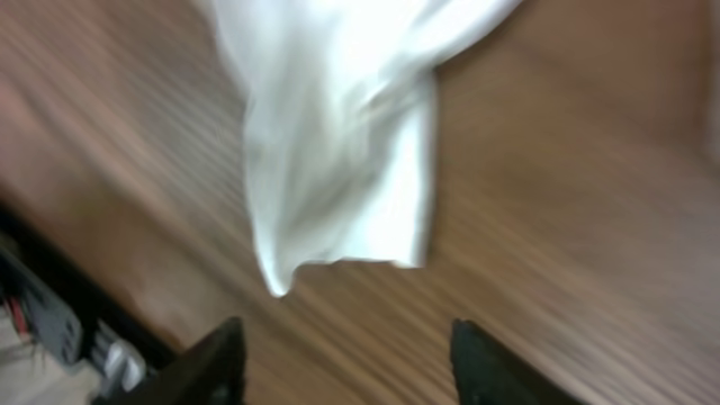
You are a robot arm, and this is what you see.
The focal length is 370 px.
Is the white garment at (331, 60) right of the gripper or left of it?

Left.

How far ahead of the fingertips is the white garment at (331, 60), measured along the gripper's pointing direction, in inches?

Approx. 3.5in.

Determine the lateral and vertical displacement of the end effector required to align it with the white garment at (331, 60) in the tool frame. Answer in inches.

Left: 0.4in, then up: 2.4in.

